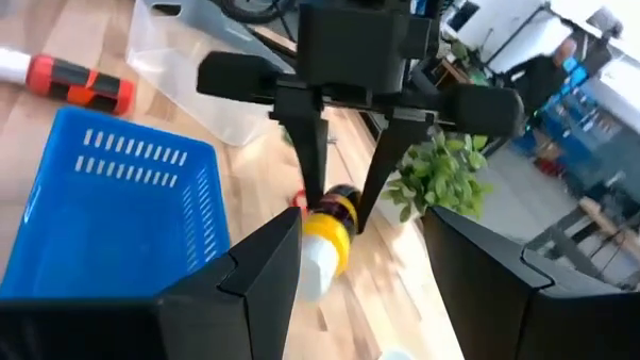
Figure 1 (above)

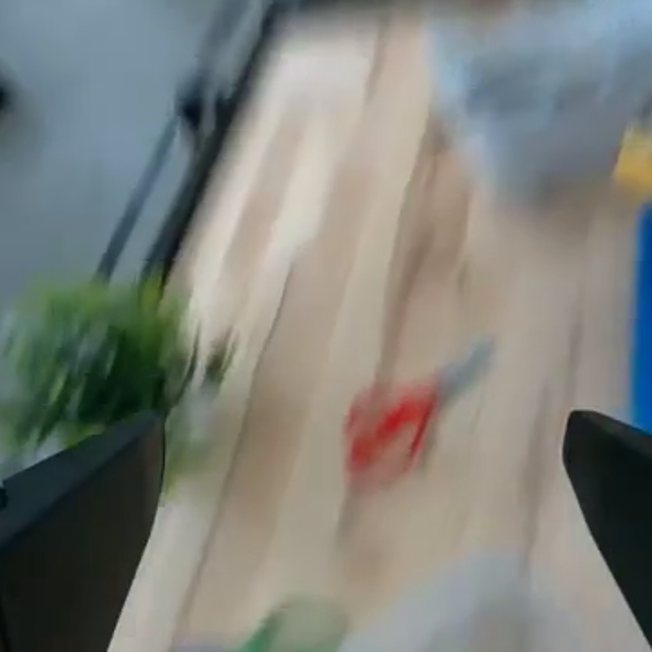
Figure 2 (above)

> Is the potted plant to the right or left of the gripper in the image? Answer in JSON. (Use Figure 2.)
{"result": "left"}
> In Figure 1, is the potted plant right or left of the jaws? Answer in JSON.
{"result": "right"}
